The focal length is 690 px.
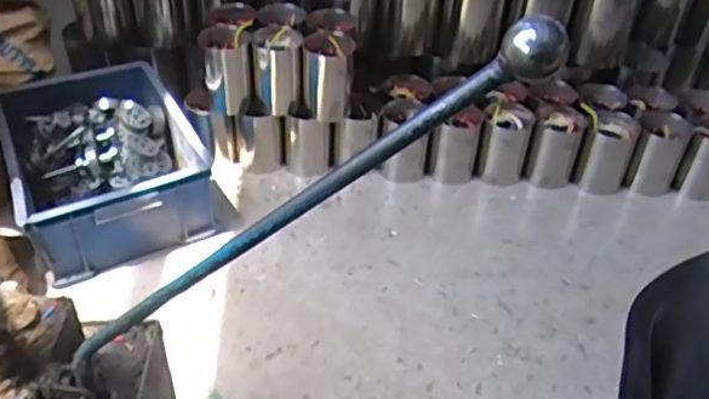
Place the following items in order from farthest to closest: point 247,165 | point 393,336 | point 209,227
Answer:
point 247,165
point 209,227
point 393,336

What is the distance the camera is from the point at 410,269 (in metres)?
1.109

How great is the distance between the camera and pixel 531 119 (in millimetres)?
1220

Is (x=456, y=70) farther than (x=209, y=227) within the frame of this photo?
Yes

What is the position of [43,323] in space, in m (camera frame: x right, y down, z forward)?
(-0.265, 0.105, 0.576)

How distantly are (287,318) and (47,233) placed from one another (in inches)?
14.74

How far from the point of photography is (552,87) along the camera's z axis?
1.294 metres

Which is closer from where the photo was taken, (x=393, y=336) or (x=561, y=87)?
(x=393, y=336)

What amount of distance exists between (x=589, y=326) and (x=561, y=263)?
0.419 feet

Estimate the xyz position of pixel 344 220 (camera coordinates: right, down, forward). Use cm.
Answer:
(-1.7, 3.5, 117.2)

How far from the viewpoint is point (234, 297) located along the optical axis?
3.438 ft

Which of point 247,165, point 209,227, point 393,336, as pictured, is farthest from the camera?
point 247,165

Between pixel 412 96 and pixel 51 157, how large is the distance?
644mm

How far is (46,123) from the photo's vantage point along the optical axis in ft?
3.620

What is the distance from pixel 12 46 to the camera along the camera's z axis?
122.8cm

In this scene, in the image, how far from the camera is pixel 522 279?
1095 millimetres

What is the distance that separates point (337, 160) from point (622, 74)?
0.547 meters

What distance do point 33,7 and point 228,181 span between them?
51.7 cm

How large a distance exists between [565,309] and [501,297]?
9.6 cm

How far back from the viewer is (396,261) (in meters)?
1.123

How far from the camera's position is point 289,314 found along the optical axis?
1045mm

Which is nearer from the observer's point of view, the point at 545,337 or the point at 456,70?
the point at 545,337

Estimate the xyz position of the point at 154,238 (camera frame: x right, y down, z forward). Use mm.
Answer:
(-318, 62, 1085)
